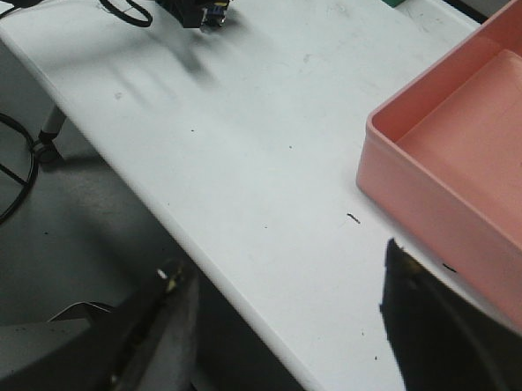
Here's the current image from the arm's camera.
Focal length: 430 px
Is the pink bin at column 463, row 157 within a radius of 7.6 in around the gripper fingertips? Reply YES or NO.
NO.

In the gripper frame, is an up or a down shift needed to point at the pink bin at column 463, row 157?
Down.

